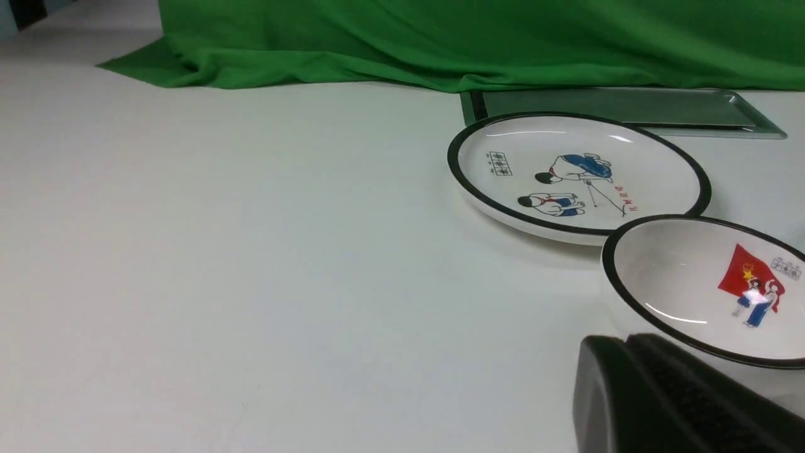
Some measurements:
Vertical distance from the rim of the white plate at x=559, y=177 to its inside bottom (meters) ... 0.02
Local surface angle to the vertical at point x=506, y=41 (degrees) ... 1
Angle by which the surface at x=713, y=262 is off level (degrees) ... 67
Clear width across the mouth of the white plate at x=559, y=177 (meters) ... 0.18
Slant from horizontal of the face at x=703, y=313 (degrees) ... 19
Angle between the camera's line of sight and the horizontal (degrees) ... 35
